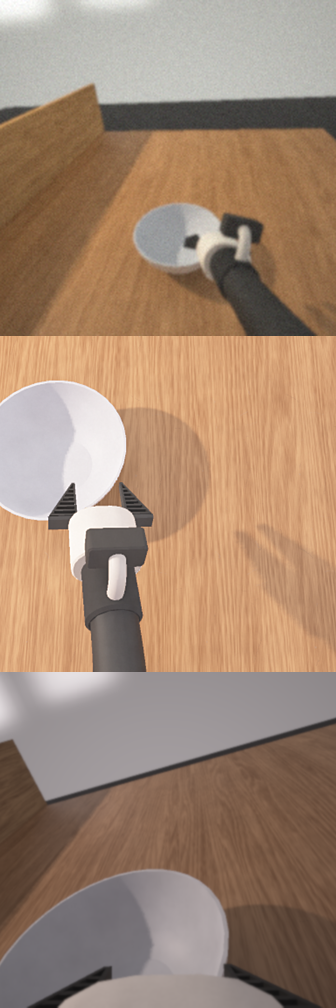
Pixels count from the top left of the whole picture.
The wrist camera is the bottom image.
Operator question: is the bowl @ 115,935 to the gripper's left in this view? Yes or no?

Yes.

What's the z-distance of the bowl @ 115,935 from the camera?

Maybe 30.1 centimeters.

